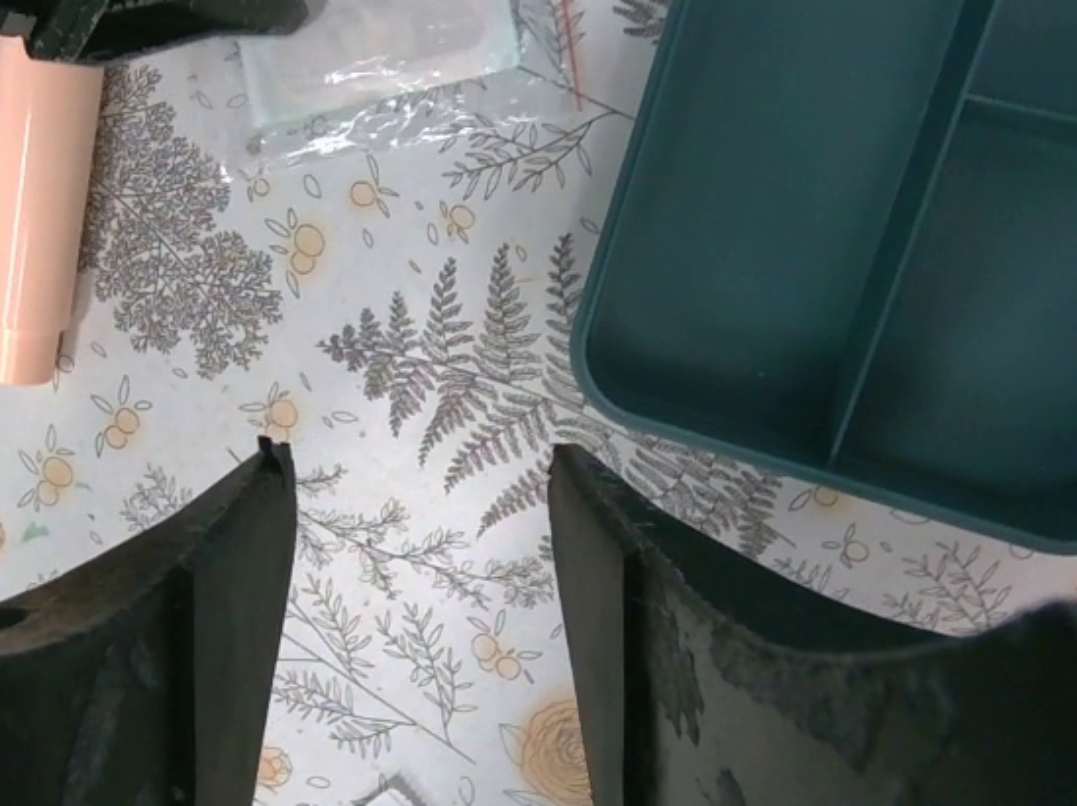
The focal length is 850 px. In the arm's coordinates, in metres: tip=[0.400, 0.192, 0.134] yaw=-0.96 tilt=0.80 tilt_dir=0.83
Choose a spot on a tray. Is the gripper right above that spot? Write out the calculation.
Tray: at (917, 289)
Going straight down, the gripper lands at: (514, 373)
Error right in the image ≈ 0.117 m
Error up in the image ≈ 0.026 m
Image right, in the arm's axes = (cos(yaw), sin(yaw)) = (cos(-0.96), sin(-0.96)) = (0.574, -0.819)
Image up, in the arm's axes = (-sin(yaw), cos(yaw)) = (0.819, 0.574)
Move = error right · image right + error up · image up = 0.117 · (0.574, -0.819) + 0.026 · (0.819, 0.574) = (0.088, -0.081) m
Goal = tip + move = (0.400, 0.192) + (0.088, -0.081) = (0.488, 0.111) m
Length of the move = √(0.088² + (-0.081)²) = 0.120 m
Lined up (within 0.02 m)? 0.120 ≥ 0.02, so no
